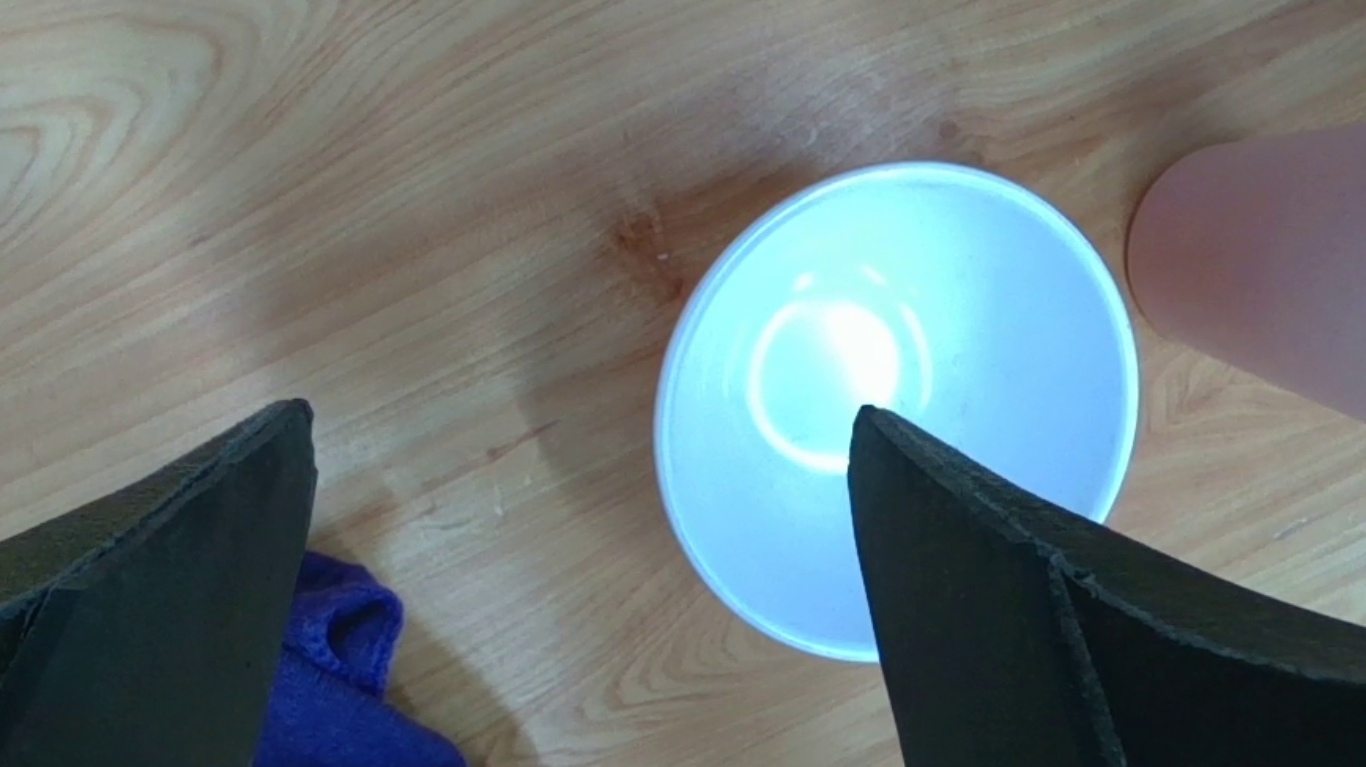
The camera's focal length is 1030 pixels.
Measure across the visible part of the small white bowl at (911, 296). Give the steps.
Actual span ≈ 11.5 cm
Opposite edges: (673, 527), (1102, 262)
Span in pixels = √((1102 - 673)² + (527 - 262)²) = 504 px
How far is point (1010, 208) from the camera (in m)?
0.231
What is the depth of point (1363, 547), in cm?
32.5
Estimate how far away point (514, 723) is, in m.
0.292
